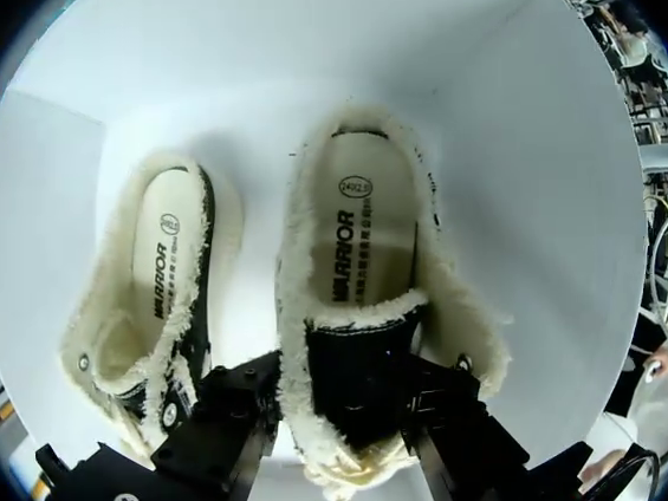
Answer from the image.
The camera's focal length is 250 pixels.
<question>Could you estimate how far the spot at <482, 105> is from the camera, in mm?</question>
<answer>about 110 mm</answer>
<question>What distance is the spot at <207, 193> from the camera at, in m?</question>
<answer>about 0.114 m</answer>
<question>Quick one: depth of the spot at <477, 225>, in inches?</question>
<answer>about 5.1 in</answer>
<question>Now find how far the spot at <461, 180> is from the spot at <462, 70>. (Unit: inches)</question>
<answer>about 3.0 in</answer>
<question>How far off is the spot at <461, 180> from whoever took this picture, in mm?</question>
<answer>about 142 mm</answer>
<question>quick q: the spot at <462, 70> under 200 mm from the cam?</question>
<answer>yes</answer>
